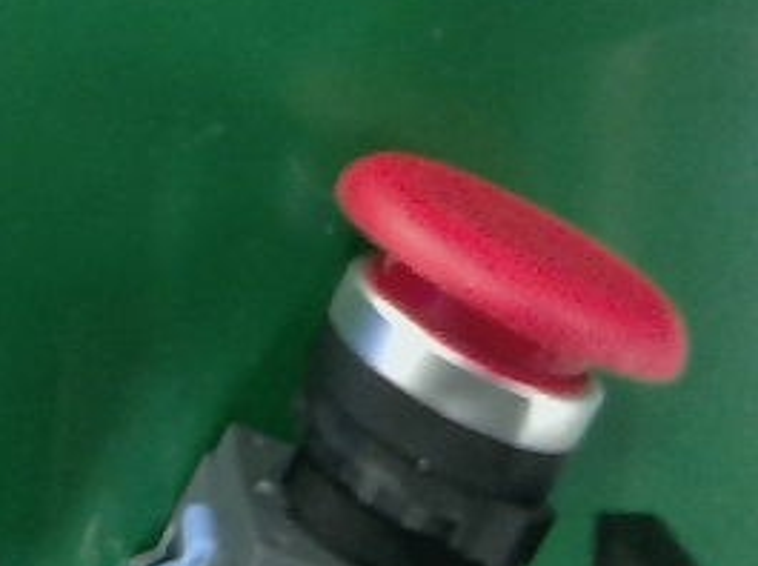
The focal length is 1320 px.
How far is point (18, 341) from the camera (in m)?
0.170
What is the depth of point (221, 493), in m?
0.162
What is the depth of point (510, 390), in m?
0.155
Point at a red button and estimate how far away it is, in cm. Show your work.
Location: (499, 281)
Edges: (342, 203), (679, 372)
Size in pixels = √((679 - 342)² + (372 - 203)²) = 377 px
True size ≈ 4.5 cm
Depth = focal length · true size / size in pixels = 1320 · 4.5 / 377 = 15.8 cm
